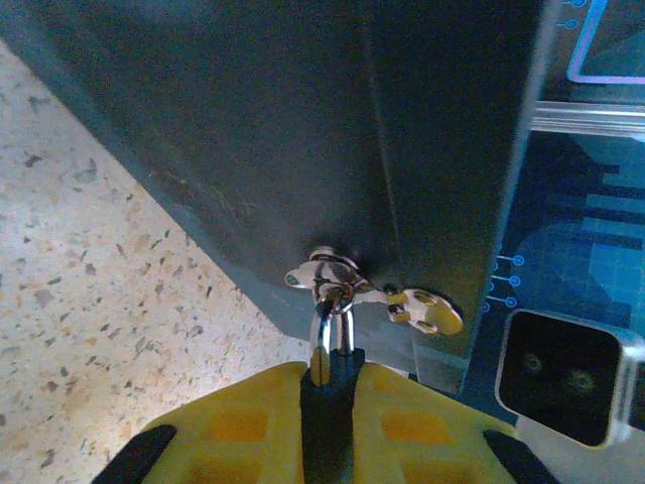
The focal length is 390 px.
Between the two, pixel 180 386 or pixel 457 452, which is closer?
pixel 457 452

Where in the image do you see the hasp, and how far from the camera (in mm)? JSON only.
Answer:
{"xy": [328, 270], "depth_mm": 81}

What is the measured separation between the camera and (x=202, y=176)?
0.072 meters

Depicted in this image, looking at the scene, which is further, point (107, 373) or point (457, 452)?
point (107, 373)

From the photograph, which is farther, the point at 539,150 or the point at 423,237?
the point at 539,150

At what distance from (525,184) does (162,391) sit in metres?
0.736

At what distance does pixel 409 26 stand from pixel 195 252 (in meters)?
0.087

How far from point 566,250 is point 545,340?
58.3cm

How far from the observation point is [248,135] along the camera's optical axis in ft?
0.188

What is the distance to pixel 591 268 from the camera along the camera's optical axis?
2.062 feet

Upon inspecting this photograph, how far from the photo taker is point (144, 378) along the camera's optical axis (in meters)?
0.100

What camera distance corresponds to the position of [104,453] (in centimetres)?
9.2

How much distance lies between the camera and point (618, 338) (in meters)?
0.139

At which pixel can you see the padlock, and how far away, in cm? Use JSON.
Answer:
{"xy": [325, 353], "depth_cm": 7.9}

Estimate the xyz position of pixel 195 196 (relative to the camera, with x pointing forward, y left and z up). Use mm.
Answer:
(80, 26, 9)

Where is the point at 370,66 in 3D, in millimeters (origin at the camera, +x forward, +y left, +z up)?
(40, -5, 18)

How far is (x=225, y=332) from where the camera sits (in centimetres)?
12.9

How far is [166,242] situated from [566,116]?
78.5cm

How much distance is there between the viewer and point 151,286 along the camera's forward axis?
9.6 cm
